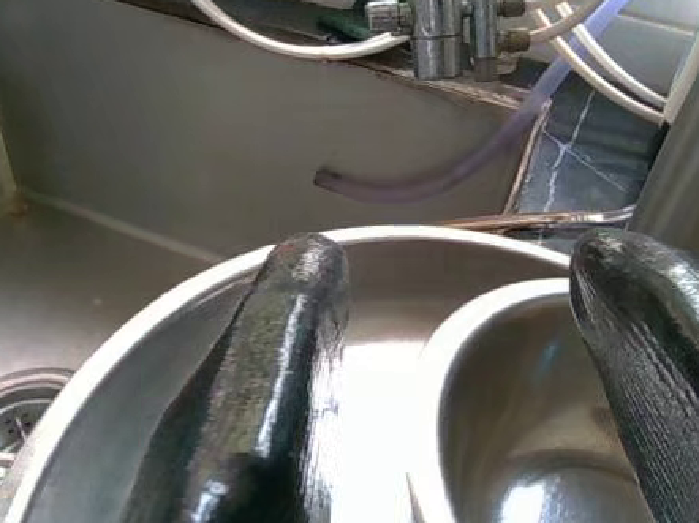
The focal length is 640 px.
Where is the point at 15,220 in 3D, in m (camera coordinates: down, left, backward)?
(-0.040, 0.309, -0.607)

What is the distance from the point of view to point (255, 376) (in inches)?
2.55

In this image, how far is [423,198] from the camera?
46.2cm

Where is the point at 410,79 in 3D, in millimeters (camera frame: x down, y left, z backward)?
(-122, -41, -413)

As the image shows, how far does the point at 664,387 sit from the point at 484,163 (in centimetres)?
37.2

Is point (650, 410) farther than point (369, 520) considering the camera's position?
No

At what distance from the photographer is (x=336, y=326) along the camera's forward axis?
0.265 feet

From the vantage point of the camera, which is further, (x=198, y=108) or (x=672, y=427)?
(x=198, y=108)

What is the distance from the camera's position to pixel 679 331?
0.067 metres

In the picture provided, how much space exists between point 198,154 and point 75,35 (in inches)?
5.25

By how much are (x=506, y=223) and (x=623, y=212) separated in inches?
2.31

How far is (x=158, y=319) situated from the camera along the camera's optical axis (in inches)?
6.67

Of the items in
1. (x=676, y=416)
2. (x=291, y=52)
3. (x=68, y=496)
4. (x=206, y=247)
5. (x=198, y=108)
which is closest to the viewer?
(x=676, y=416)

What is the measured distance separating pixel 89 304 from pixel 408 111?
1.014 feet

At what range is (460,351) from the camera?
0.150 m

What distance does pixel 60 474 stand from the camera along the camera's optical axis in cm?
13.9

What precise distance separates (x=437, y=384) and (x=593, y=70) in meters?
0.291

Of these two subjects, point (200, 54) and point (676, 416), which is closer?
point (676, 416)

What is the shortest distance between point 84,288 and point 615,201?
0.435 metres

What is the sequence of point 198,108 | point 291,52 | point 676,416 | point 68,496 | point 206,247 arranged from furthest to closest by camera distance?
point 206,247, point 198,108, point 291,52, point 68,496, point 676,416

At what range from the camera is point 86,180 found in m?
0.595

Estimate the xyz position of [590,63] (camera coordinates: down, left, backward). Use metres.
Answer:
(-0.116, -0.142, -0.355)

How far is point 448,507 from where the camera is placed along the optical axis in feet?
0.378
